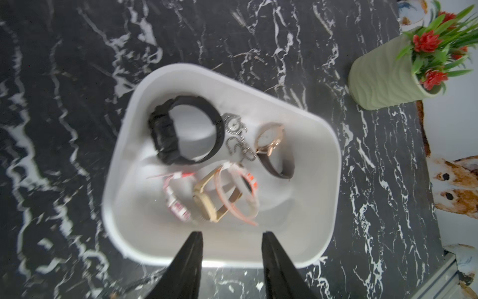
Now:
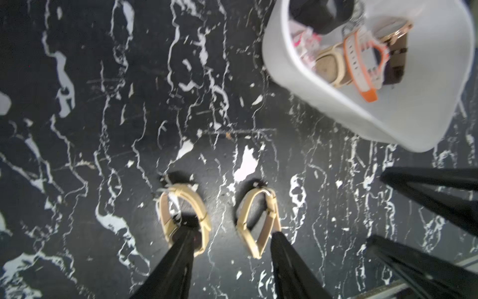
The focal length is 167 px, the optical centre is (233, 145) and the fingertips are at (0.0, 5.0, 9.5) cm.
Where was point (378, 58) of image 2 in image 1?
[249, 186]
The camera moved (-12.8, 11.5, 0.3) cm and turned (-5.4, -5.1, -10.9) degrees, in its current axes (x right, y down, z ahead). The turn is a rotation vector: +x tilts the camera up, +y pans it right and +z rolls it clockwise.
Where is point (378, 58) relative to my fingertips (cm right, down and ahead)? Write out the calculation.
In image 1: (249, 186)
Lens distortion: small
Without the rotation = (249, 186) rotated by (5.4, 5.1, 10.9) degrees = (257, 174)
Parallax in x = 257 − 378 = -121 px
Pixels from centre = 257 − 233 = 24 px
Depth = (focal length × move right − pixels from centre × move ahead) / parallax = (167 × (-12.8) − 24 × 0.3) / (-121) = (-2137.6 − 7.2) / (-121) = -2144.8 / (-121) = 17.7 cm
Right of the camera ≈ 15.4 cm
Down from the camera ≈ -8.7 cm
From the fingertips = (right, down, depth) − fingertips = (15.4, -8.7, 17.7) − (0.0, 5.0, 9.5) = (15.4, -13.7, 8.2) cm
Would closing now pinch that exact spot? no
